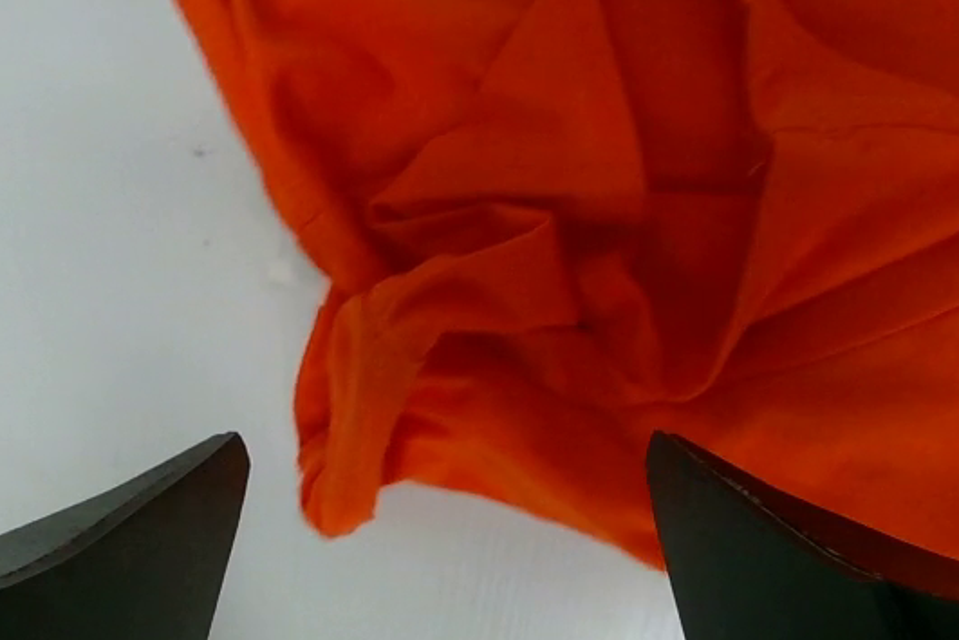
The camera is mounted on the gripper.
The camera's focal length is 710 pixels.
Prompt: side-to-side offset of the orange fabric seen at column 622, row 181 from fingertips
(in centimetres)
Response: 4.8 centimetres right

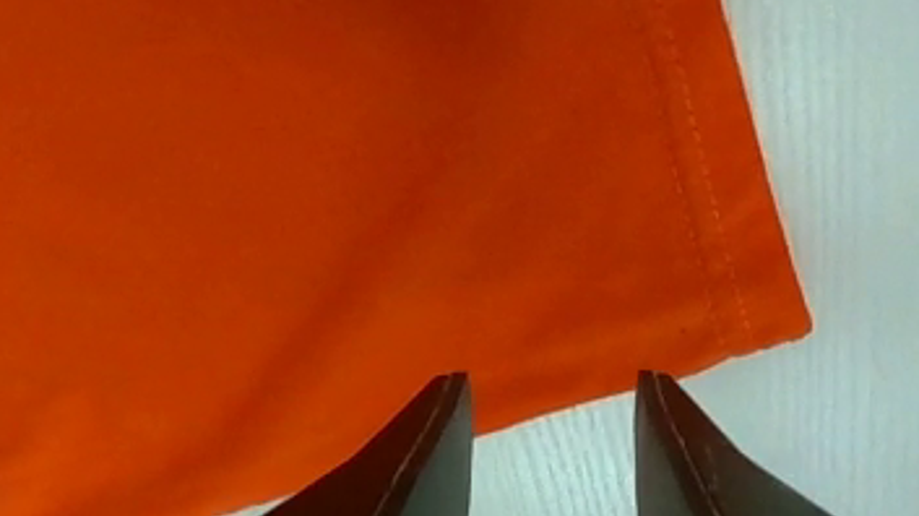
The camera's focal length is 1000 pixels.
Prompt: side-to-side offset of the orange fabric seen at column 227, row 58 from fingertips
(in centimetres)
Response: 6.2 centimetres left

